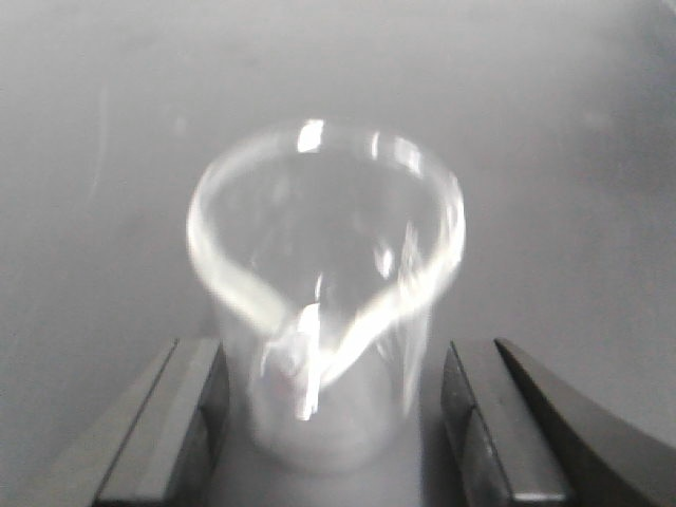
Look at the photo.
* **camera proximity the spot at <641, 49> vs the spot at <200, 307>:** the spot at <200, 307>
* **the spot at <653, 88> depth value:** 244 millimetres
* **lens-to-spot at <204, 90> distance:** 236 millimetres
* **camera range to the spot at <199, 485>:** 90 millimetres
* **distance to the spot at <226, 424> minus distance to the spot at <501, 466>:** 44 millimetres
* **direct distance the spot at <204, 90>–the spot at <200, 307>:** 123 millimetres
